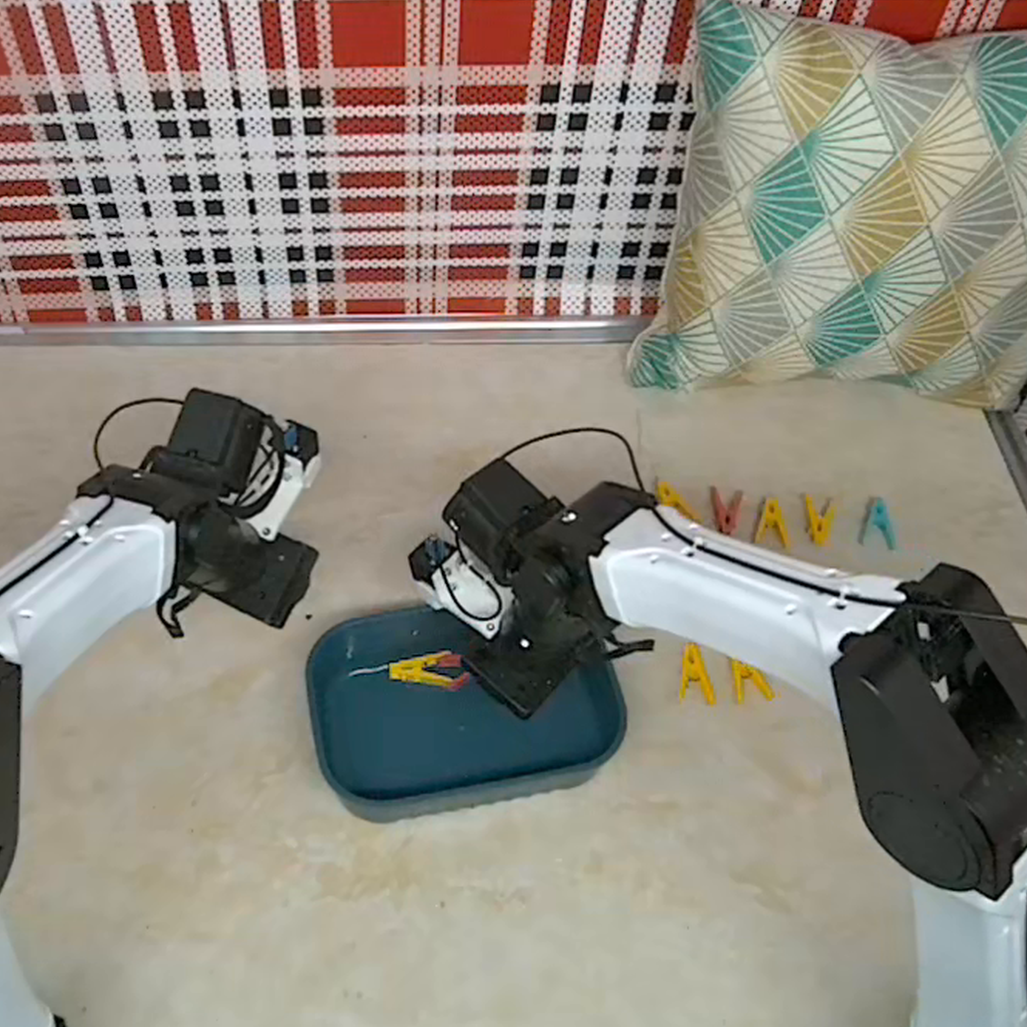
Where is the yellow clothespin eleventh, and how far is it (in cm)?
(697, 678), 96.7 cm
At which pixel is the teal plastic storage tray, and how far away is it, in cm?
(393, 735), 94.7 cm
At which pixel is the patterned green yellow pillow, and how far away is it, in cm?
(851, 206), 95.7 cm
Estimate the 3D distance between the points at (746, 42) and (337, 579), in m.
0.576
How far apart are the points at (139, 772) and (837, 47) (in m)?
0.822
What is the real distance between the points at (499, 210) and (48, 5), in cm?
47.9
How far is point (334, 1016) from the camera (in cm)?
81.0
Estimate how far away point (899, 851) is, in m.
0.551
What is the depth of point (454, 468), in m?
1.136
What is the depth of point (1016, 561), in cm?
106.9
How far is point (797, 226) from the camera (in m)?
0.989
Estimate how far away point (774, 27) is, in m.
0.922
